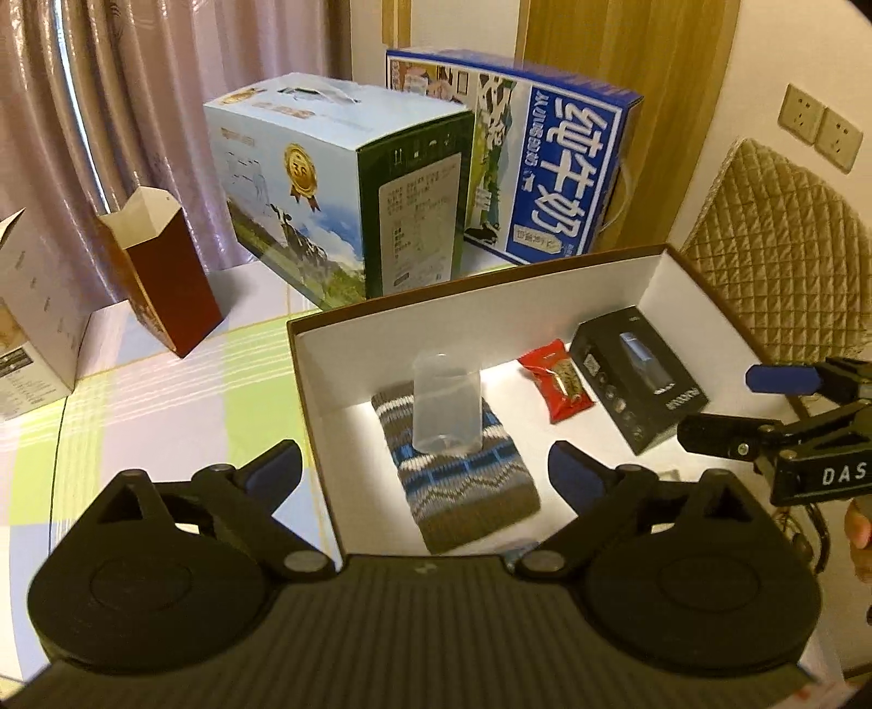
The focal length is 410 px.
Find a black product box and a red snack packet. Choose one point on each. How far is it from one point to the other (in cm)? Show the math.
Black product box: at (637, 376), depth ~ 31.9 cm
Red snack packet: at (555, 378), depth ~ 33.9 cm
Gap in the image plane ~ 7.2 cm
Depth gap = 33.9 - 31.9 = 2.0 cm
Total distance = sqrt(gap in the image plane**2 + depth gap**2) = sqrt(7.2**2 + 2.0**2) = 7.5 cm
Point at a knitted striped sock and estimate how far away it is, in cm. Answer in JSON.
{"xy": [458, 480], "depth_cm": 27.8}
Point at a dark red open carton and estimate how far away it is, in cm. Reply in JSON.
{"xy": [163, 272], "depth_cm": 30.5}
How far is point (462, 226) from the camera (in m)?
0.381
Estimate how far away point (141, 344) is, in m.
0.380
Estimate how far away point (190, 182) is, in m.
1.039
